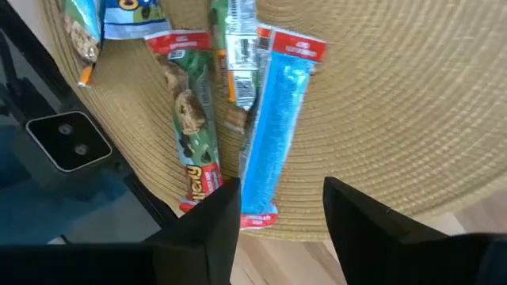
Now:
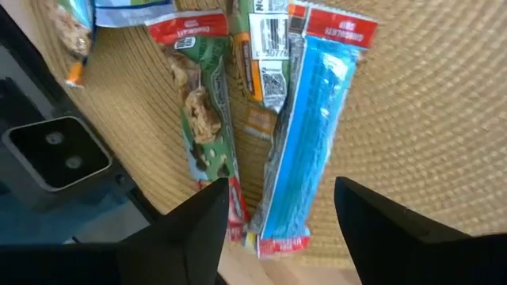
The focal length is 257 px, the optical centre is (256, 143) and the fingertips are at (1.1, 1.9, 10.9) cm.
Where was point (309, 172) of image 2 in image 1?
[273, 159]
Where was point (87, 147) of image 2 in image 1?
[92, 137]
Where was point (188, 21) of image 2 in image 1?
[179, 37]
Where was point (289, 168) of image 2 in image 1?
[257, 155]
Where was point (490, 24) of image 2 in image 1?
[408, 48]
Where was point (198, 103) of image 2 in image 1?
[186, 102]
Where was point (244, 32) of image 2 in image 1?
[222, 48]
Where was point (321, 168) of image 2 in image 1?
[283, 156]
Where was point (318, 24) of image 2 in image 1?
[280, 43]
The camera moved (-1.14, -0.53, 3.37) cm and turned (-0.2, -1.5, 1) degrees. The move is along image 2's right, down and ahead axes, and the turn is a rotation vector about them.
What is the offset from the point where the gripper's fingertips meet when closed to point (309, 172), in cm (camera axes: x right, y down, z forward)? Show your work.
Match in image 1: (273, 159)
Lens distortion: small
Corrected for the turn = (273, 159) rotated by (0.2, 1.5, -1) degrees = (280, 158)
Disparity in x = 280 - 309 = -29 px
Pixels from centre = 280 - 256 = 24 px
Depth = (focal length * move right - pixels from centre * move ahead) / disparity = (257 * (-1.14) - 24 * 3.37) / (-29) = (-292.98 - 80.88) / (-29) = -373.86 / (-29) = 12.9 cm
Right of the camera = (x - centre x) * depth / focal length = (309 - 256) * 12.9 / 257 = 2.7 cm
Down from the camera = (y - centre y) * depth / focal length = (172 - 143) * 12.9 / 257 = 1.5 cm
From the fingertips = (right, down, depth) - fingertips = (2.7, 1.5, 12.9) - (1.1, 1.9, 10.9) = (1.6, -0.4, 2.0) cm
Between the fingers? no
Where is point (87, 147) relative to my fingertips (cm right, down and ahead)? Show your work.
Match in image 1: (92, 137)
Lens distortion: small
Corrected for the turn = (92, 137) rotated by (0.2, 1.5, -1) degrees = (101, 139)
Disparity in x = 101 - 87 = 14 px
Pixels from centre = 101 - 256 = -155 px
Depth = (focal length * move right - pixels from centre * move ahead) / disparity = (257 * (-1.14) - (-155) * 3.37) / 14 = (-292.98 - (-522.35)) / 14 = 229.37 / 14 = 16.4 cm
Right of the camera = (x - centre x) * depth / focal length = (87 - 256) * 16.4 / 257 = -10.8 cm
Down from the camera = (y - centre y) * depth / focal length = (147 - 143) * 16.4 / 257 = 0.3 cm
From the fingertips = (right, down, depth) - fingertips = (-10.8, 0.3, 16.4) - (1.1, 1.9, 10.9) = (-11.9, -1.6, 5.5) cm
Between the fingers? no
